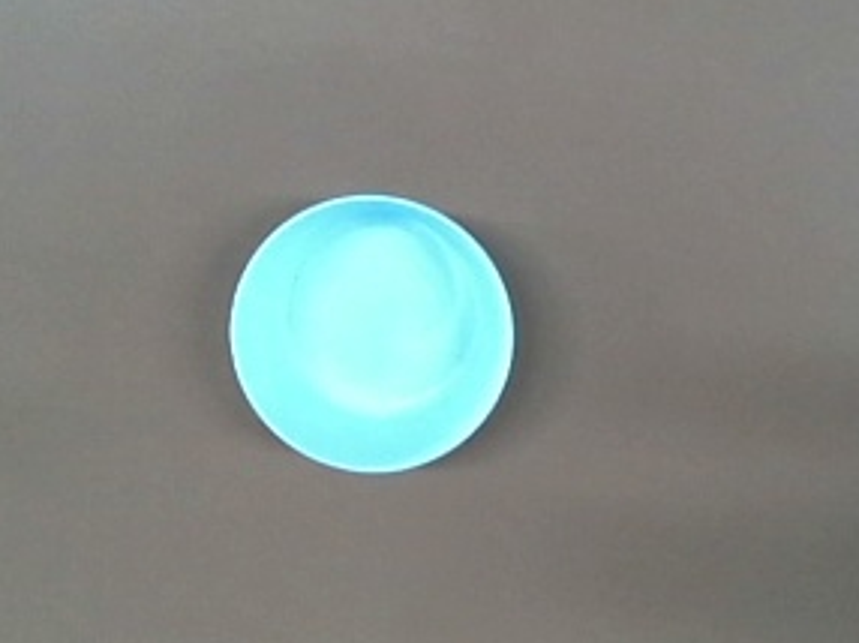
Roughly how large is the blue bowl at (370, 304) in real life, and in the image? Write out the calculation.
Physical span ≈ 12.4 cm
Edges: (232, 335), (512, 335)
Span in the image = 512 - 232 = 280 px
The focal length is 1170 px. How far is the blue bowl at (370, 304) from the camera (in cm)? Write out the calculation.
Distance from the camera = focal length × physical span / span in the image = 1170 × 12.4 / 280 = 51.8 cm
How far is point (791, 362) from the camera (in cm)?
53.2
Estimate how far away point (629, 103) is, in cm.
51.7
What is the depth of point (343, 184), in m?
0.527
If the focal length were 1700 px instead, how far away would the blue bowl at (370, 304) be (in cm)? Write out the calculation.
Distance from the camera = focal length × physical span / span in the image = 1700 × 12.4 / 280 = 75.3 cm
